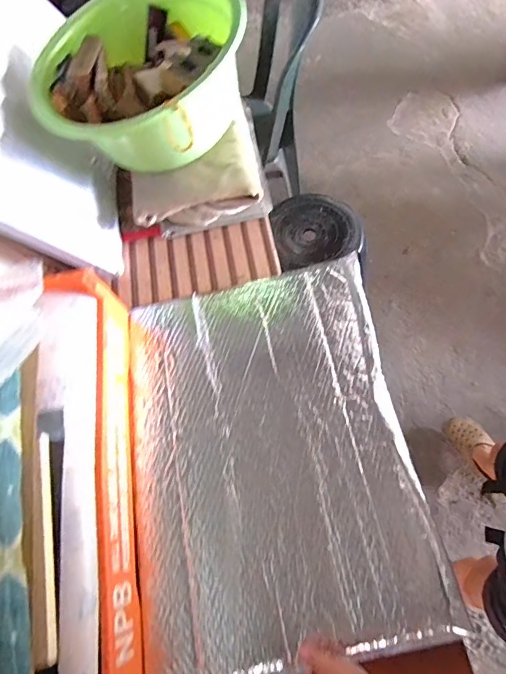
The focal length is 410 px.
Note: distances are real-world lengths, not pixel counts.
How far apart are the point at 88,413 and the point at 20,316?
17.6cm

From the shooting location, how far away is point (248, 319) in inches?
29.85

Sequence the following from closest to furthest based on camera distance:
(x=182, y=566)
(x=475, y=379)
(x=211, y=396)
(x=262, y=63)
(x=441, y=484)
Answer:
(x=182, y=566) → (x=211, y=396) → (x=441, y=484) → (x=475, y=379) → (x=262, y=63)

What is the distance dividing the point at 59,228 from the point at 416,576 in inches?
32.39

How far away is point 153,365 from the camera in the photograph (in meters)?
0.75

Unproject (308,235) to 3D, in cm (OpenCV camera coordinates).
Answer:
(15.0, -26.5, 108.3)

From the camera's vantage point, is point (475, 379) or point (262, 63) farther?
point (262, 63)

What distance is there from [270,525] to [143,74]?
2.540ft

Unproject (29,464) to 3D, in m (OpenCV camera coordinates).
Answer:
(-0.280, 0.161, 0.526)

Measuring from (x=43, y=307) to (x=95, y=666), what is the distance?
486 millimetres

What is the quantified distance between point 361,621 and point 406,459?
0.761 ft

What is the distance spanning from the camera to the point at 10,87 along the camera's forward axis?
2.645 feet

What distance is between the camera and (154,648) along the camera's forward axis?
553 millimetres

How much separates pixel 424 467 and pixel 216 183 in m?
1.09

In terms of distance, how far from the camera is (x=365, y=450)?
631 mm

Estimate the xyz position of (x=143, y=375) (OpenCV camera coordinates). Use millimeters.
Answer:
(-195, 70, 746)

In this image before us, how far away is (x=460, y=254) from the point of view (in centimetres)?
165.8

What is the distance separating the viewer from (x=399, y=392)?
4.730 ft

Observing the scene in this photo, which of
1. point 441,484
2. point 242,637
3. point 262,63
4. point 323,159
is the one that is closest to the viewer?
point 242,637

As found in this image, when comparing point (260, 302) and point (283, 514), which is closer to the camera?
point (283, 514)

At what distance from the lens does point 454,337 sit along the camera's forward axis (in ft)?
4.94

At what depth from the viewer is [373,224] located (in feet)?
5.91
